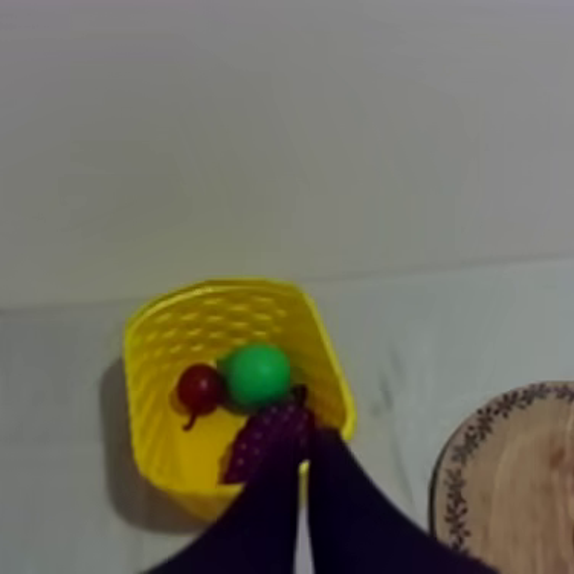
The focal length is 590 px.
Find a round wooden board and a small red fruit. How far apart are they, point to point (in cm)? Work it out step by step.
Round wooden board: pixel (559, 435), depth ~ 56.5 cm
Small red fruit: pixel (202, 385), depth ~ 58.0 cm
Difference in the image plane ~ 37.6 cm
Depth difference = 58.0 - 56.5 = 1.5 cm
Straight-line distance = sqrt(difference in the image plane**2 + depth difference**2) = sqrt(37.6**2 + 1.5**2) = 37.6 cm
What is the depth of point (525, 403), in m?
0.594
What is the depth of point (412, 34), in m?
0.562
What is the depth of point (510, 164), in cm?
67.7
